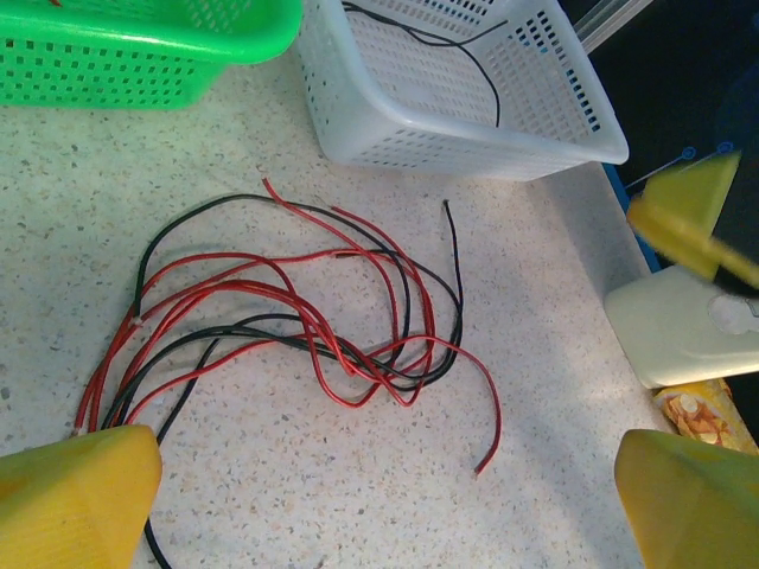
**The green basket located at (93, 53): left or right of the hand? Answer in a sentence.**
In this image, the green basket located at (93, 53) sits on the gripper's left.

**To get the tool pointing straight at the white basket located at (381, 103), which way do I go and by how much? Roughly is fine. Answer in a sentence.**
In the plane normal to the approach direction, the tool must move to align with the white basket located at (381, 103) by 0 centimeters left and 4 centimeters up.

**Teleop check — nudging the hand 20 centimeters forward, would it still be short of the green basket located at (93, 53)? (yes/no)**
No.

**How far must you still advance to be level with the white basket located at (381, 103)? Roughly is fine. Answer in a sentence.**
The fingertips would draw level with the white basket located at (381, 103) after a forward move of 22 centimeters.

